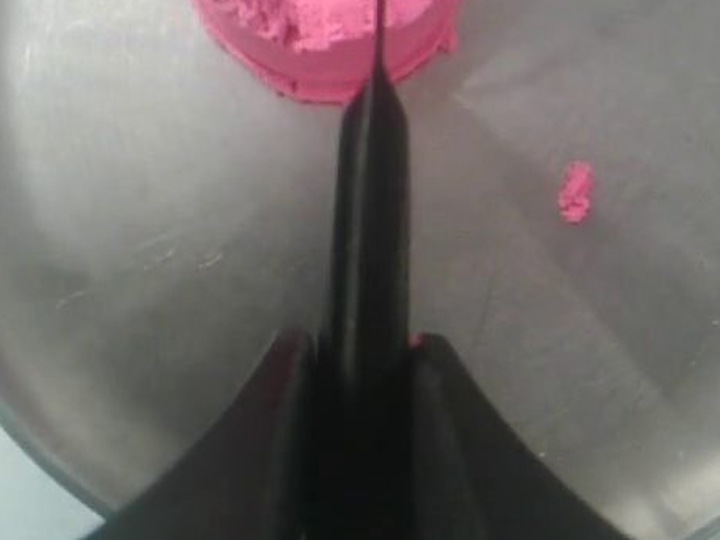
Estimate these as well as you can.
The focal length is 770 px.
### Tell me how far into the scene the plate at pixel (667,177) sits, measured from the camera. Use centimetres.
Maybe 19.0 centimetres.

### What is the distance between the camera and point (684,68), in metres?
Somewhere near 0.190 metres.

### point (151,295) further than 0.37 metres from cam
no

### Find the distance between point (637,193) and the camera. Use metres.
Close to 0.190 metres.

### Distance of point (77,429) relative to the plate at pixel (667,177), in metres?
I get 0.155 metres.

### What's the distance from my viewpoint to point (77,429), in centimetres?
The camera is 18.7 centimetres from point (77,429).

